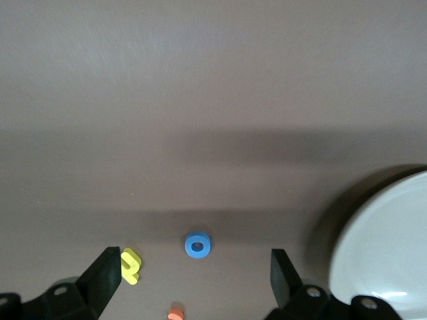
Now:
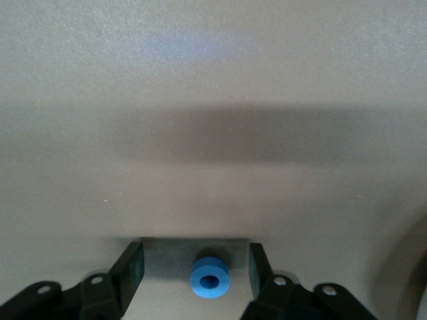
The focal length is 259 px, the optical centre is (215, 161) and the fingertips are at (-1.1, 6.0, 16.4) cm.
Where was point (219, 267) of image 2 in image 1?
[204, 237]
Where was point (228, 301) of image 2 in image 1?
[210, 261]
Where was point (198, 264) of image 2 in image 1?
[190, 234]
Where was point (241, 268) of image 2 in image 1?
[219, 238]
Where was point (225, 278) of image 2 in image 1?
[208, 244]
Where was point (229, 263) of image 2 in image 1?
[210, 235]
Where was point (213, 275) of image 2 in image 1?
[200, 242]
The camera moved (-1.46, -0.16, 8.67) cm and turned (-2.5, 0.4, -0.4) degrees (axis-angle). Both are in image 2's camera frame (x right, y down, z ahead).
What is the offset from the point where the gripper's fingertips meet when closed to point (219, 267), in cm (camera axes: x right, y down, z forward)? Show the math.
Match in image 1: (204, 237)
Lens distortion: small
Corrected for the turn = (204, 237) rotated by (2.5, -0.4, 0.4) degrees = (202, 225)
Shift in y = 225 − 267 = -42 px
Pixels from centre = 225 − 161 = 64 px
Depth = (focal length × move down − pixels from centre × move ahead) / shift = (259 × (-0.16) − 64 × 8.67) / (-42) = (-41.44 − 554.88) / (-42) = -596.32 / (-42) = 14.2 cm
Right of the camera = (x − centre x) × depth / focal length = (219 − 215) × 14.2 / 259 = 0.2 cm
Down from the camera = (y − centre y) × depth / focal length = (267 − 161) × 14.2 / 259 = 5.8 cm
From the fingertips = (right, down, depth) − fingertips = (0.2, 5.8, 14.2) − (-1.1, 6.0, 16.4) = (1.3, -0.2, -2.2) cm
Would the fingertips close on that exact spot? yes
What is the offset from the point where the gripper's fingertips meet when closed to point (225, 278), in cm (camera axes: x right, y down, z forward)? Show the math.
Match in image 1: (208, 244)
Lens distortion: small
Corrected for the turn = (208, 244) rotated by (2.5, -0.4, 0.4) degrees = (206, 232)
Shift in y = 232 − 278 = -46 px
Pixels from centre = 232 − 161 = 71 px
Depth = (focal length × move down − pixels from centre × move ahead) / shift = (259 × (-0.16) − 71 × 8.67) / (-46) = (-41.44 − 615.57) / (-46) = -657.01 / (-46) = 14.3 cm
Right of the camera = (x − centre x) × depth / focal length = (225 − 215) × 14.3 / 259 = 0.6 cm
Down from the camera = (y − centre y) × depth / focal length = (278 − 161) × 14.3 / 259 = 6.5 cm
From the fingertips = (right, down, depth) − fingertips = (0.6, 6.5, 14.3) − (-1.1, 6.0, 16.4) = (1.7, 0.5, -2.1) cm
Would the fingertips close on that exact spot? yes
